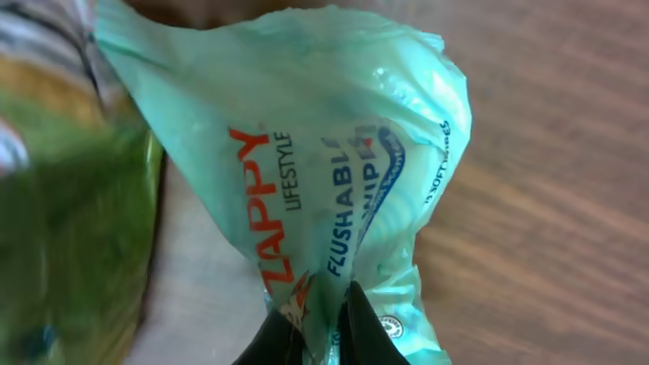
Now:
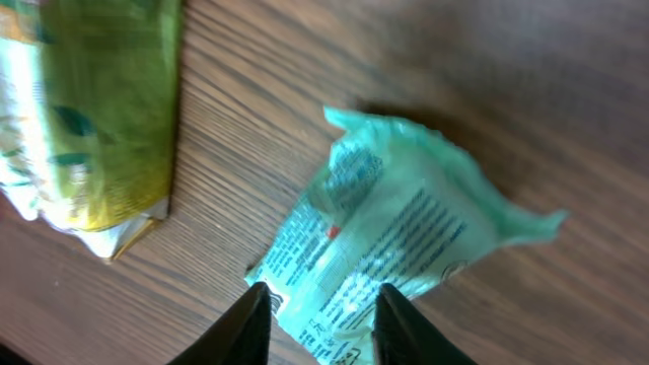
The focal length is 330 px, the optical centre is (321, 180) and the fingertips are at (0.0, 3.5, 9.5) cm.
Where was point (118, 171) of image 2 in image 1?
[80, 344]
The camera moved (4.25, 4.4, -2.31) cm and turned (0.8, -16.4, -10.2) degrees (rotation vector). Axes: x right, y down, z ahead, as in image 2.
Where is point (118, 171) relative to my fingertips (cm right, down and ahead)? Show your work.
Same point in image 1: (80, 344)
Lens distortion: small
With the camera's turn undone = (80, 344) rotated by (-0.8, 16.4, 10.2) degrees = (181, 293)
Disparity in y = 293 − 171 = 122 px
Pixels from centre = 293 − 180 = 113 px
Depth = (focal length × move down − pixels from centre × move ahead) / disparity = (330 × 4.4 − 113 × (-2.31)) / 122 = (1452 − (-261.03)) / 122 = 1713.03 / 122 = 14.0 cm
Right of the camera = (x − centre x) × depth / focal length = (118 − 321) × 14.0 / 330 = -8.6 cm
Down from the camera = (y − centre y) × depth / focal length = (171 − 180) × 14.0 / 330 = -0.4 cm
Offset = (right, down, depth) − fingertips = (-8.6, -0.4, 14.0) − (0.0, 3.5, 9.5) = (-8.6, -3.9, 4.5) cm
Is that point where the fingertips would close? no
